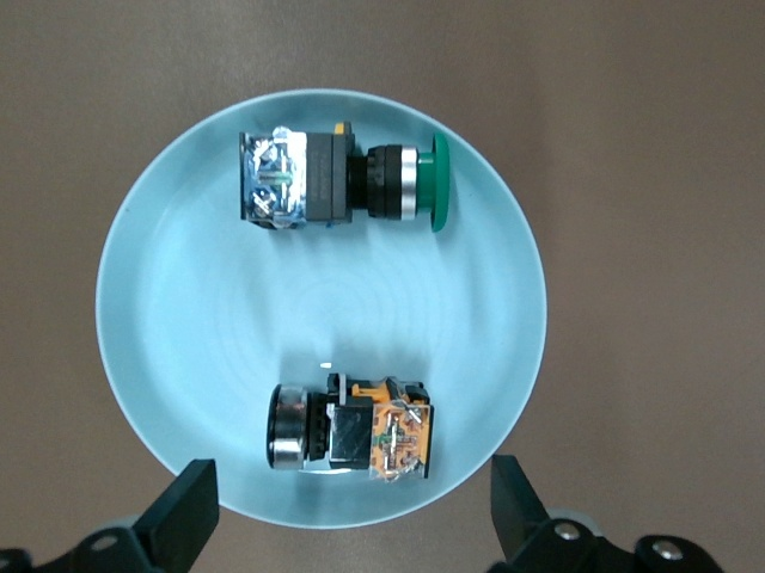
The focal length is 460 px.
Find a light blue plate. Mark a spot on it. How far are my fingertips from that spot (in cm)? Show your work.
Where the fingertips would meet: at (357, 466), depth ≈ 16.4 cm
Light blue plate: at (219, 309), depth ≈ 20.5 cm
Ahead = object depth − fingertip depth = 20.5 − 16.4 = 4.1 cm
Right of the fingertips ≈ -6.4 cm
Down from the fingertips ≈ -5.4 cm
Distance = √(ahead² + right² + down²) = √(4.1² + (-6.4)² + (-5.4)²) = 9.3 cm
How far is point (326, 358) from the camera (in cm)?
21.1
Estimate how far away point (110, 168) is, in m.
0.197
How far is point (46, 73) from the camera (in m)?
0.190
